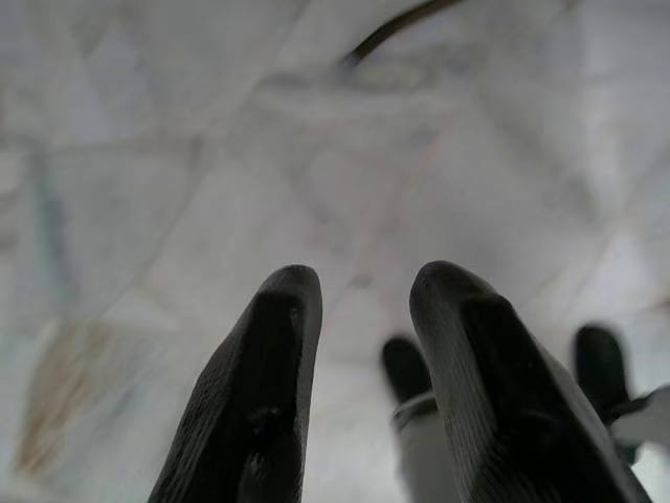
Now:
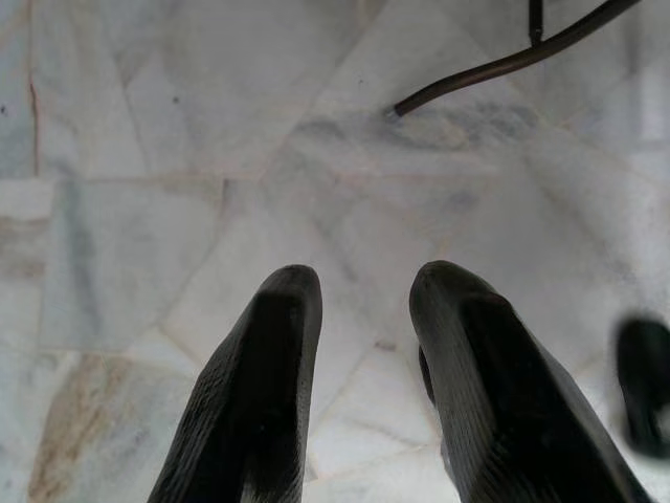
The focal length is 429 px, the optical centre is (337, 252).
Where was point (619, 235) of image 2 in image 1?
[568, 158]
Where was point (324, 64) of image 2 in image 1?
[281, 21]
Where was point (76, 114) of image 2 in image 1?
[38, 86]
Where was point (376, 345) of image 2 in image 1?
[351, 283]
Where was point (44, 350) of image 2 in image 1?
[22, 321]
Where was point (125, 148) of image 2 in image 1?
[90, 116]
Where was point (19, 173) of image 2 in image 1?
out of view
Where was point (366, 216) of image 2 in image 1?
[332, 160]
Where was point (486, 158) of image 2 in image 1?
[441, 97]
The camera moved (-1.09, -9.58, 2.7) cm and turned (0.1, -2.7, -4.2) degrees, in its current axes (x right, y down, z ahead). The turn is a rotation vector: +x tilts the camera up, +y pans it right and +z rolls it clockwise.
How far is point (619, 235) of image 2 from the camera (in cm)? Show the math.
Same point in image 1: (568, 158)
Lens distortion: small
Corrected for the turn = (568, 158) rotated by (-0.1, 2.7, 4.2) degrees = (601, 175)
Shift in y = 175 - 235 = -60 px
Pixels from centre = 175 - 252 = -77 px
Depth = (focal length × move down - pixels from centre × move ahead) / shift = (429 × (-9.58) - (-77) × 2.7) / (-60) = (-4109.82 - (-207.9)) / (-60) = -3901.92 / (-60) = 65.0 cm
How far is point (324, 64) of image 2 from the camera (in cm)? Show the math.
Same point in image 1: (281, 21)
Lens distortion: small
Corrected for the turn = (281, 21) rotated by (-0.1, 2.7, 4.2) degrees = (318, 20)
Shift in y = 20 - 64 = -44 px
Pixels from centre = 20 - 252 = -232 px
Depth = (focal length × move down - pixels from centre × move ahead) / shift = (429 × (-9.58) - (-232) × 2.7) / (-44) = (-4109.82 - (-626.4)) / (-44) = -3483.42 / (-44) = 79.2 cm
